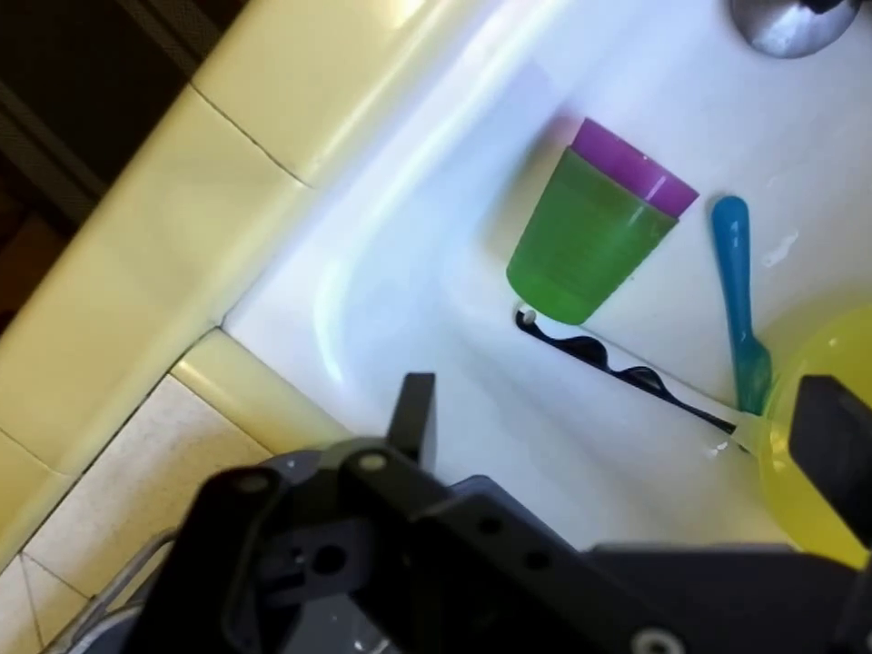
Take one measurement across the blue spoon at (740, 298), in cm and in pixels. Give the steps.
Real size ≈ 14.8 cm
Endpoints: (725, 195), (757, 414)
Size in pixels = sqrt((757 - 725)^2 + (414 - 195)^2) = 221 px
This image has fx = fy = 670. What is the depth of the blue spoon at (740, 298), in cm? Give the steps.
Distance = focal length * real size / size in pixels = 670 * 14.8 / 221 = 44.9 cm
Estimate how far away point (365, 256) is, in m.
0.294
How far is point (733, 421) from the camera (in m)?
0.448
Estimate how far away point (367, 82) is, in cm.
22.9
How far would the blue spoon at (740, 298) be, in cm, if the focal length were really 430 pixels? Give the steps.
Distance = focal length * real size / size in pixels = 430 * 14.8 / 221 = 28.8 cm
